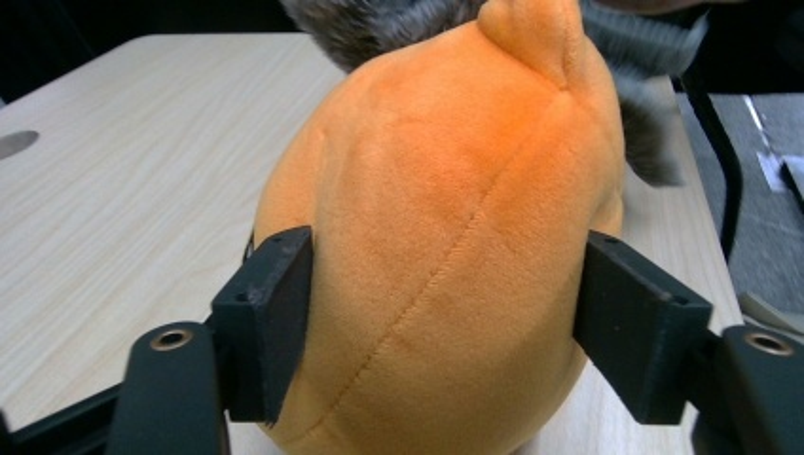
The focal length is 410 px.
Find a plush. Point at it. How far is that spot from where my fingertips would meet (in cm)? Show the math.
Where the fingertips would meet: at (437, 255), depth ≈ 11.4 cm
Plush: at (446, 249), depth ≈ 7.6 cm
Forward = object depth - fingertip depth = 7.6 - 11.4 = -3.8 cm
Right of the fingertips ≈ -0.1 cm
Down from the fingertips ≈ -0.3 cm
Total distance = √(forward² + right² + down²) = √((-3.8)² + (-0.1)² + (-0.3)²) = 3.8 cm
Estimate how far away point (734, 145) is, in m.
1.209
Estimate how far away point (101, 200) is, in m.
0.276
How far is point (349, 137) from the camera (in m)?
0.087
